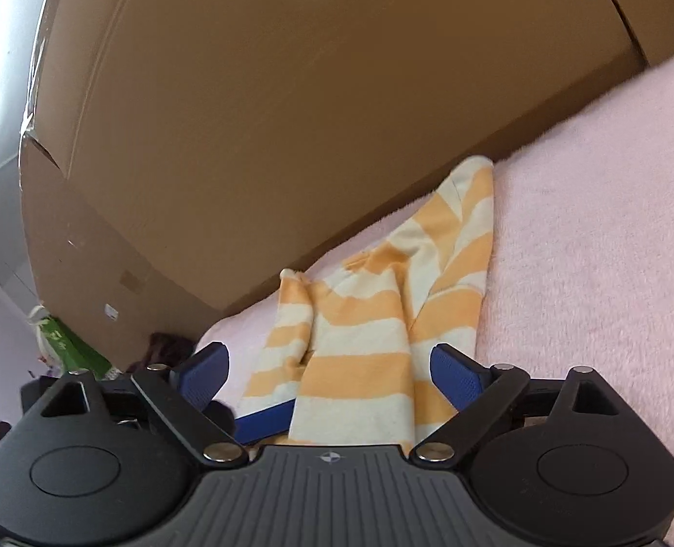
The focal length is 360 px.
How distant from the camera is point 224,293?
51.9cm

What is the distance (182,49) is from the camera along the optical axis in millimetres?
262

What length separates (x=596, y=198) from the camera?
0.153 metres

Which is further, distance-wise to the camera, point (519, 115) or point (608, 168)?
point (519, 115)

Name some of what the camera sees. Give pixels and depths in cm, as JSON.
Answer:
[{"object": "pink fleecy blanket", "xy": [595, 244], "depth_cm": 13.8}]

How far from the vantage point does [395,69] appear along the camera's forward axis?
24.4 cm

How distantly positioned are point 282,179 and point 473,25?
228 mm

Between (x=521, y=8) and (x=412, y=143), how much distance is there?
151 millimetres

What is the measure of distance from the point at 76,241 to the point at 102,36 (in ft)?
1.488

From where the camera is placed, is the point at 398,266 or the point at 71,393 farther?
the point at 398,266

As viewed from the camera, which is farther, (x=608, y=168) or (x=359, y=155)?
(x=359, y=155)

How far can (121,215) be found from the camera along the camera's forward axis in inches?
17.84

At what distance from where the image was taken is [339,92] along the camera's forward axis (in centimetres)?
26.8

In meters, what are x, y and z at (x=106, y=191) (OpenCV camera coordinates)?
(-0.328, -0.114, 0.427)

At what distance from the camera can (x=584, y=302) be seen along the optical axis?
12.6cm

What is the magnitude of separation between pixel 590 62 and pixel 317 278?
1.104 feet

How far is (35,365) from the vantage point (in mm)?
1610

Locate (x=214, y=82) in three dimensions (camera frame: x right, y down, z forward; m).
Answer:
(-0.112, -0.173, 0.282)
